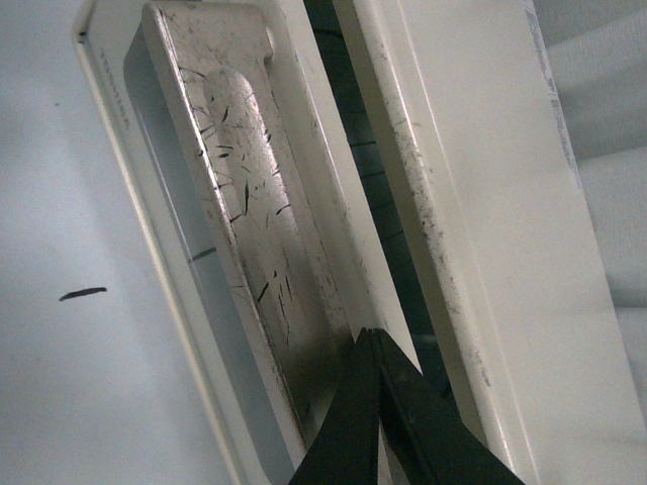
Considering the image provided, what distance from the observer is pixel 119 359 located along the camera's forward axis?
233 millimetres

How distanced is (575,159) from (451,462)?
255 millimetres

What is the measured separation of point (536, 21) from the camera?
0.239 meters

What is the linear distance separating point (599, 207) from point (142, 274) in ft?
0.946

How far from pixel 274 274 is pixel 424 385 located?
0.039m

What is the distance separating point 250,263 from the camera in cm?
8.7

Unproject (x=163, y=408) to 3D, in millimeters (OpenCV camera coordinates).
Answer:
(-99, 99, 246)

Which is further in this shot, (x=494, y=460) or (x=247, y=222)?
(x=247, y=222)

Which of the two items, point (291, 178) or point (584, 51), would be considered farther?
point (584, 51)

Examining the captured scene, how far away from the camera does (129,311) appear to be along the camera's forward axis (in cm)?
24.0

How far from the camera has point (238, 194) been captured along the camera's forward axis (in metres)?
0.087

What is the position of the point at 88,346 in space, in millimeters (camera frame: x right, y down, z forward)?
(-132, 55, 223)

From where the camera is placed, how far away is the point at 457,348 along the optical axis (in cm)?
10.7

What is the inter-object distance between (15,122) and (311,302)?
0.712 feet

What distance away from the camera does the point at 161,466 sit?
0.787 feet

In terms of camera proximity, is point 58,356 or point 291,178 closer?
point 291,178

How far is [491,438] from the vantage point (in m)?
0.109

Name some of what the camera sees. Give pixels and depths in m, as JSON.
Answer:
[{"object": "handle", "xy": [244, 202], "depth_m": 0.088}]
